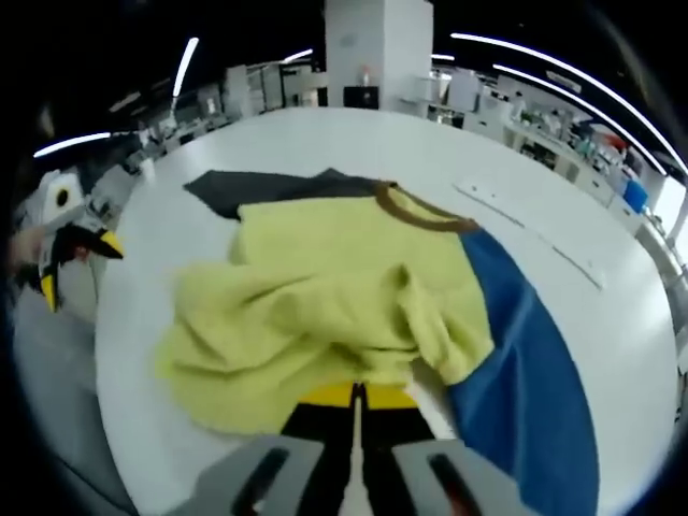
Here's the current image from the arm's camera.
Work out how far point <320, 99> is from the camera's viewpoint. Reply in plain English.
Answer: From where the picture was taken, point <320, 99> is about 259.3 cm away.
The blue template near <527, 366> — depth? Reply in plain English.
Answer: The estimated depth of the blue template near <527, 366> from the camera is 13.1 cm.
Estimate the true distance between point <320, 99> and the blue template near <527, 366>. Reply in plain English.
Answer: Between point <320, 99> and the blue template near <527, 366>, the distance is 372.8 cm.
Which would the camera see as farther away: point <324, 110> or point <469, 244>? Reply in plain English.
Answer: For point <324, 110> versus point <469, 244>, the deeper object is point <324, 110>.
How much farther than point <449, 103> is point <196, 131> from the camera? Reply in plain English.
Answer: The depth of point <196, 131> exceeds that of point <449, 103> by 168.1 cm.
